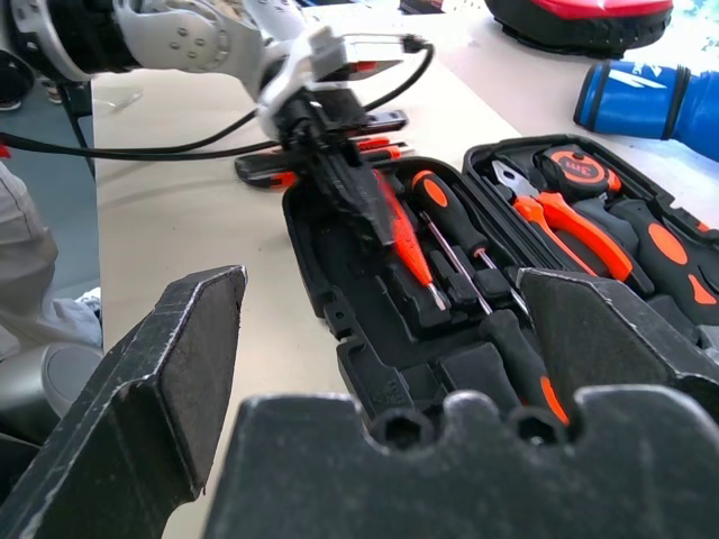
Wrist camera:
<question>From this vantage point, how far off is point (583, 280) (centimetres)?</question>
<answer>Looks like 7.8 centimetres.</answer>
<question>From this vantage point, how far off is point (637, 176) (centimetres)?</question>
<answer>Looks like 34.0 centimetres.</answer>
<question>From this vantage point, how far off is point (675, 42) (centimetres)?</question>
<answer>Looks like 58.6 centimetres.</answer>
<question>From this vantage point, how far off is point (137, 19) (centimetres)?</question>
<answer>Looks like 26.7 centimetres.</answer>
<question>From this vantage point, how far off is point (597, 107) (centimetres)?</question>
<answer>Looks like 39.8 centimetres.</answer>
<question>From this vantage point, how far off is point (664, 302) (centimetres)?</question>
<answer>Looks like 25.2 centimetres.</answer>
